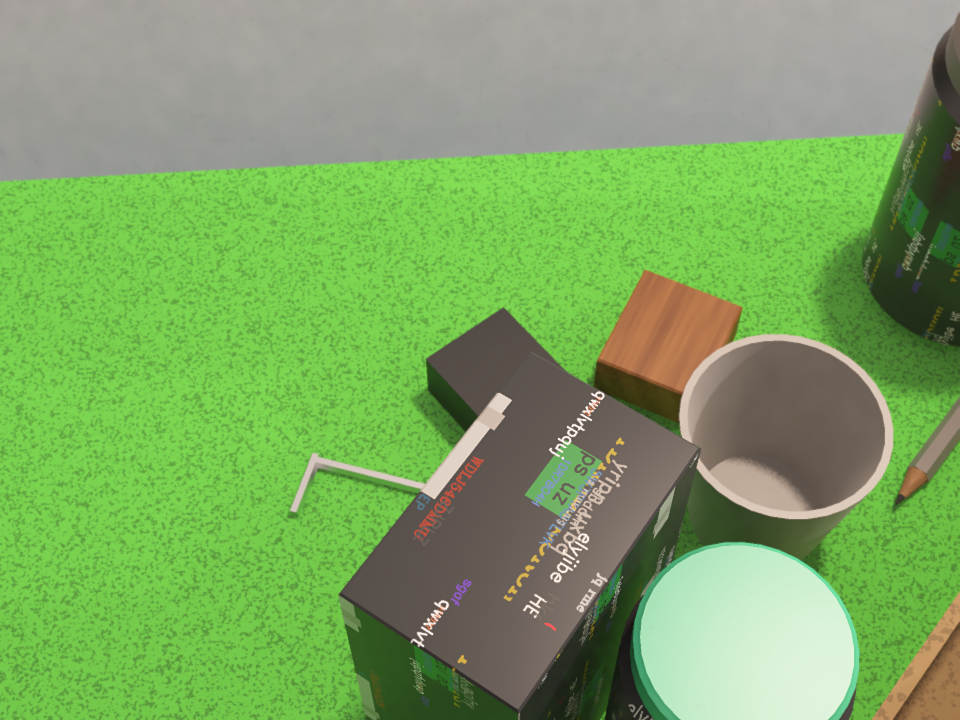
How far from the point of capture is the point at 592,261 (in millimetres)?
683

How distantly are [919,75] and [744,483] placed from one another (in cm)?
54.8

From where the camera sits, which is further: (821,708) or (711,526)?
(711,526)

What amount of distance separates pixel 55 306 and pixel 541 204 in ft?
0.765

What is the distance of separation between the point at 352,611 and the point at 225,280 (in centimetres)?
28.7

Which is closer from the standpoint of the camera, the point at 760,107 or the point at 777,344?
the point at 777,344

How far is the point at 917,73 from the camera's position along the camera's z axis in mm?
1051

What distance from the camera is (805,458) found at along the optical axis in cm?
61.0

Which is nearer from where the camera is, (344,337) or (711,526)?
(711,526)

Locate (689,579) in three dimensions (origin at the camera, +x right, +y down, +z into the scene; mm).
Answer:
(64, 68, 448)

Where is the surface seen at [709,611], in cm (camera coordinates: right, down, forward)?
(7.0, 7.6, 44.2)

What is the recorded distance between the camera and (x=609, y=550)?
429 millimetres

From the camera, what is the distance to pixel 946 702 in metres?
0.566

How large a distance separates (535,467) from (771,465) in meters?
0.207

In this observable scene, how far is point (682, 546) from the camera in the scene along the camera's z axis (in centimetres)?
60.5

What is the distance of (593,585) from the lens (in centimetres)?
42.3

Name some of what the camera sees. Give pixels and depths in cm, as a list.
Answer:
- cup [781,442]: 61.3 cm
- hex key [345,470]: 62.0 cm

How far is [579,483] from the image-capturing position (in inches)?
17.35
